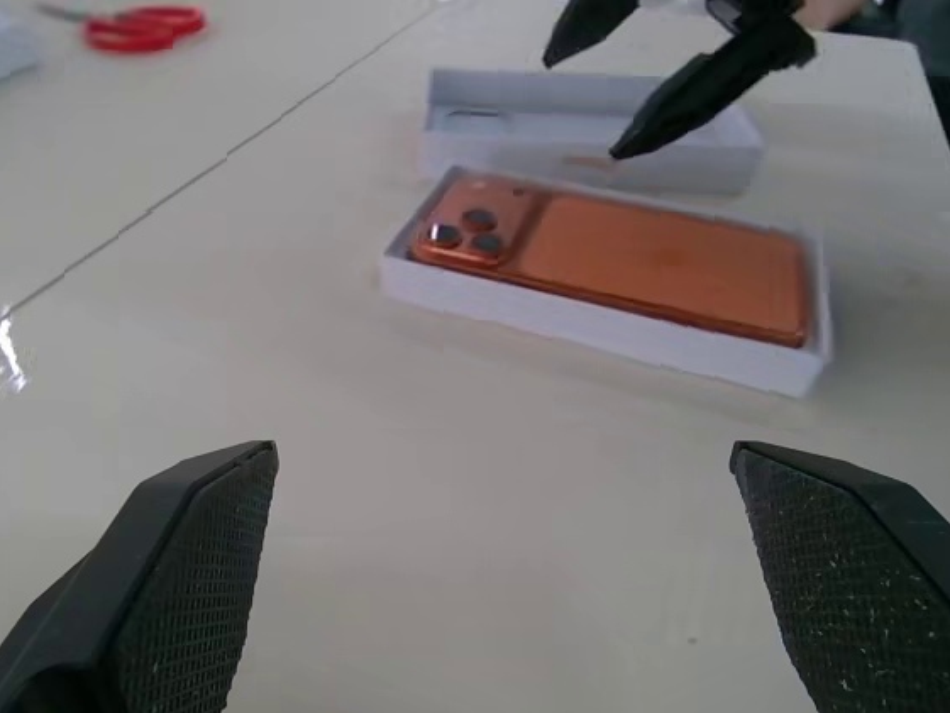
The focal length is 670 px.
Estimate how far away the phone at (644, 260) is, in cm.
27.1
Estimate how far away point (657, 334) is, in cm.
25.3
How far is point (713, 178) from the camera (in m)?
0.355
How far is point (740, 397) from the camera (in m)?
0.249
